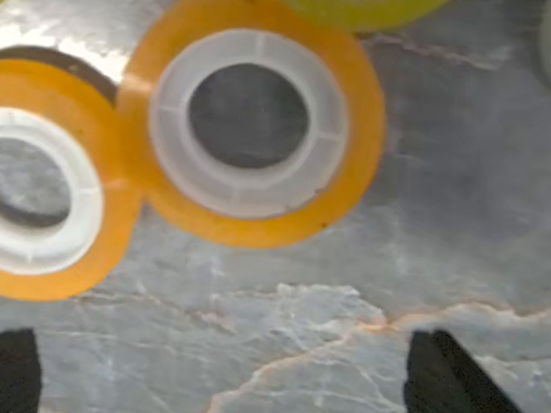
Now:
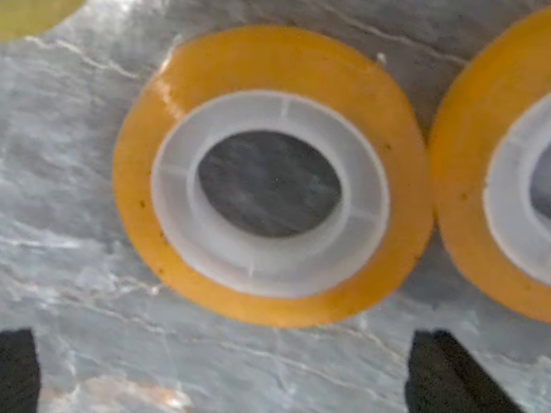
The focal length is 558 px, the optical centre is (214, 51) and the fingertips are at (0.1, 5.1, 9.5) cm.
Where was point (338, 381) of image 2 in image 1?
[142, 345]
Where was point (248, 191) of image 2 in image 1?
[20, 193]
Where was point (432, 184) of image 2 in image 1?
[132, 156]
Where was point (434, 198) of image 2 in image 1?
[135, 167]
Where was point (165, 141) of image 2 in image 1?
out of view
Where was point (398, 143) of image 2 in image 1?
[90, 128]
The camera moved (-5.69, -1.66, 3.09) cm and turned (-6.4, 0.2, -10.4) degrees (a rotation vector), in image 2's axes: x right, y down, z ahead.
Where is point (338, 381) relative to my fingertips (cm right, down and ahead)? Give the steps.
Match in image 1: (142, 345)
Lens distortion: small
With the camera's turn undone = (142, 345) rotated by (6.4, -0.2, 10.4) degrees = (100, 253)
Shift in x = 100 - 338 = -238 px
Pixels from centre = 100 - 214 = -114 px
Depth = (focal length · move right - pixels from centre · move ahead) / shift = (558 · (-5.69) - (-114) · 3.09) / (-238) = (-3175.02 - (-352.26)) / (-238) = -2822.76 / (-238) = 11.9 cm
Right of the camera ≈ 2.7 cm
Down from the camera ≈ 6.6 cm
Offset = (right, down, depth) - fingertips = (2.7, 6.6, 11.9) - (0.1, 5.1, 9.5) = (2.6, 1.5, 2.4) cm
Is that point where the fingertips would close? no
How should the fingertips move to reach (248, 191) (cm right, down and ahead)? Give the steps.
Match in image 1: (20, 193)
Lens distortion: small
With the camera's turn undone = (20, 193) rotated by (6.4, -0.2, 10.4) degrees = (5, 92)
Shift in x = 5 - 248 = -243 px
Pixels from centre = 5 - 214 = -209 px
Depth = (focal length · move right - pixels from centre · move ahead) / shift = (558 · (-5.69) - (-209) · 3.09) / (-243) = (-3175.02 - (-645.81)) / (-243) = -2529.21 / (-243) = 10.4 cm
Right of the camera ≈ 0.6 cm
Down from the camera ≈ 2.4 cm
Offset = (right, down, depth) - fingertips = (0.6, 2.4, 10.4) - (0.1, 5.1, 9.5) = (0.5, -2.7, 0.9) cm
Is that point where the fingertips would close? no
